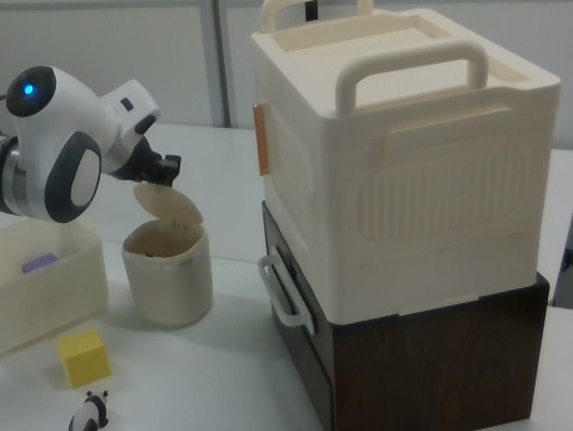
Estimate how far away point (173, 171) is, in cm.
110.5
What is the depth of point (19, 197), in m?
0.921
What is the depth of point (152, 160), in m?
1.085
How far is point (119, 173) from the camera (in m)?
1.063
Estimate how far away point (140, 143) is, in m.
1.055
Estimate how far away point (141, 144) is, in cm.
105.8
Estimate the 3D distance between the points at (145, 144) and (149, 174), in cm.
6.0
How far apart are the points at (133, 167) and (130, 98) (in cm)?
9.7
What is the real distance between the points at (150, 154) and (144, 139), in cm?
2.3
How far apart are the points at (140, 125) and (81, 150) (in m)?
0.123
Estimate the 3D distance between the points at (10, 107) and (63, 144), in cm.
7.4
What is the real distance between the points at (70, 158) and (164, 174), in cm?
26.6
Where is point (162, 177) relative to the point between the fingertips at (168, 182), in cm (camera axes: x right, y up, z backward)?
-0.8, 0.0, 4.9
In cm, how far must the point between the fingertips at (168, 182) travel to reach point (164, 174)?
5.8
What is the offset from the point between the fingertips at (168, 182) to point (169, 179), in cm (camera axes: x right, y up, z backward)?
0.4, -0.5, 6.0
